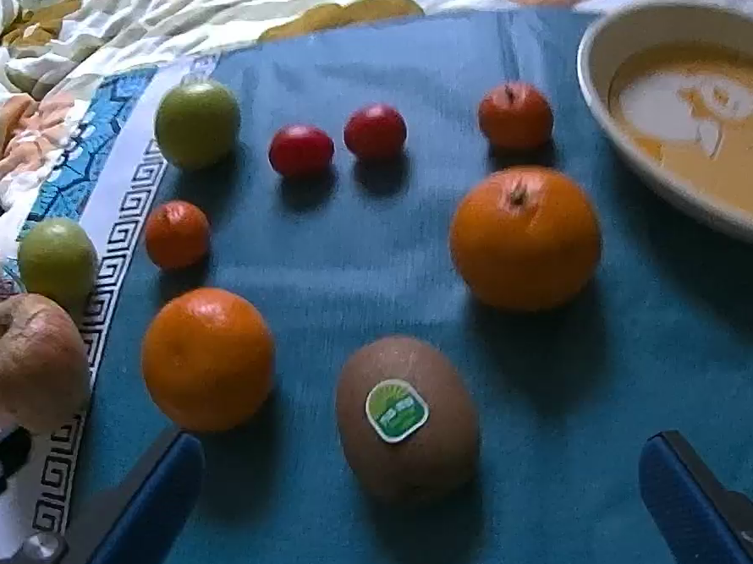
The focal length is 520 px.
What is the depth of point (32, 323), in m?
0.19
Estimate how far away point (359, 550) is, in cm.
17.7
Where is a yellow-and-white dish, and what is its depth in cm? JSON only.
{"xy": [728, 113], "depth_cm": 25.6}
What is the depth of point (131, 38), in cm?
82.1
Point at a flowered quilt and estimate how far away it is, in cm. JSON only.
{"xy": [9, 79], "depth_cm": 74.9}
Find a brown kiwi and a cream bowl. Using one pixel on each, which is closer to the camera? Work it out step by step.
Brown kiwi: pixel (418, 457), depth ≈ 16.2 cm
Cream bowl: pixel (616, 36), depth ≈ 27.2 cm
Compare the depths: 16.2 < 27.2
Answer: brown kiwi
